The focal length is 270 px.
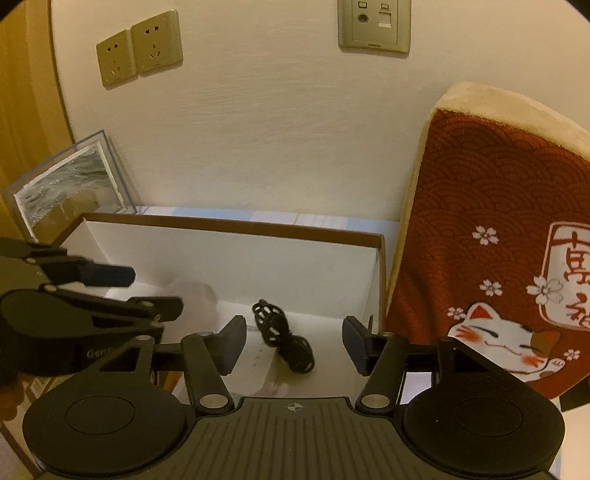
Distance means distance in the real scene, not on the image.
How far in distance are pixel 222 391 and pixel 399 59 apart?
354mm

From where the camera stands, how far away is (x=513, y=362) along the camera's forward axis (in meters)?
0.168

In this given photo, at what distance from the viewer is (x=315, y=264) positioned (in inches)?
9.02

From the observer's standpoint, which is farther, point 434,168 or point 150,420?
point 434,168

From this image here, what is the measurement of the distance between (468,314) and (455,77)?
0.906 feet

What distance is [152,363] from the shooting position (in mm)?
72

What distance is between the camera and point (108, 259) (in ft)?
1.029

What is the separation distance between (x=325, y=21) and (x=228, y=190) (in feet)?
0.960

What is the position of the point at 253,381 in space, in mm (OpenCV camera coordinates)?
(-31, 94, 191)

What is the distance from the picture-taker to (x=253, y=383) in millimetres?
189

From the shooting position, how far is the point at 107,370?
0.064 m

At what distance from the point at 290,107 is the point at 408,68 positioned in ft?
0.523

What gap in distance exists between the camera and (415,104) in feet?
0.921

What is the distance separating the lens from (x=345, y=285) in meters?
0.239

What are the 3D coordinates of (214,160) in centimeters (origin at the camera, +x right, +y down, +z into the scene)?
(-12.3, -14.6, 39.2)

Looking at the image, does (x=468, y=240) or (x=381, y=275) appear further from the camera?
(x=381, y=275)

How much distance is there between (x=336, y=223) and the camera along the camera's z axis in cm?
40.6

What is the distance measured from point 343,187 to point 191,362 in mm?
351

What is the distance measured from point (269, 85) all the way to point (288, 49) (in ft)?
0.181

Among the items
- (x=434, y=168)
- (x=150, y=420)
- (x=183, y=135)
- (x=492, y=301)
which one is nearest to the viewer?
(x=150, y=420)

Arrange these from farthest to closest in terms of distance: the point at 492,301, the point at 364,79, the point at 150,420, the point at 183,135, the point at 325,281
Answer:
the point at 183,135 > the point at 364,79 > the point at 325,281 > the point at 492,301 > the point at 150,420

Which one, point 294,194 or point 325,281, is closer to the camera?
point 325,281

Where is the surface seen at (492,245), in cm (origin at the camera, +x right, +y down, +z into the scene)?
(12.1, -0.6, 13.7)
